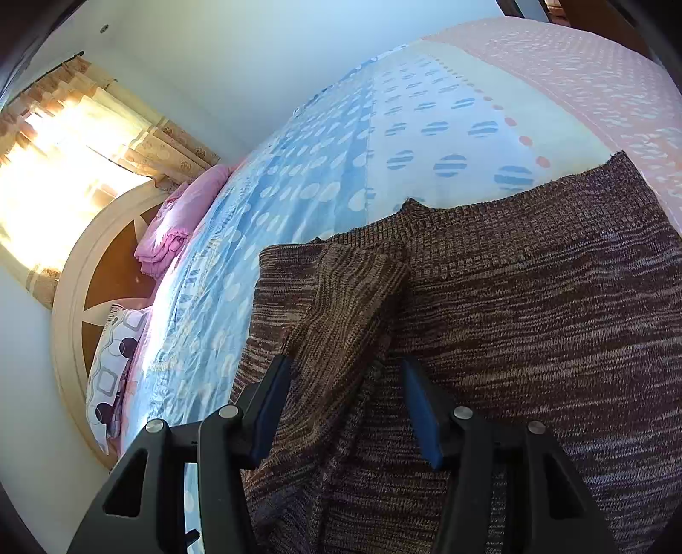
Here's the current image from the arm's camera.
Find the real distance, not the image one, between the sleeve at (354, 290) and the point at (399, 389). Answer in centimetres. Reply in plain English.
Around 5.7 cm, point to point.
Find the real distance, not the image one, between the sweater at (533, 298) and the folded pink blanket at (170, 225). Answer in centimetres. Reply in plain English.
Around 120.3 cm, point to point.
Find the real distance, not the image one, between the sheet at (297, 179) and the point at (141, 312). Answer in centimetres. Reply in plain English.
Around 83.6 cm, point to point.
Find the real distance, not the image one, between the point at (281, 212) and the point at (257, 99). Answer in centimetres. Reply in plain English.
Around 202.1 cm, point to point.
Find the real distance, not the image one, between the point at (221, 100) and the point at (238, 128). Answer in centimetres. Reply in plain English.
Around 33.0 cm, point to point.
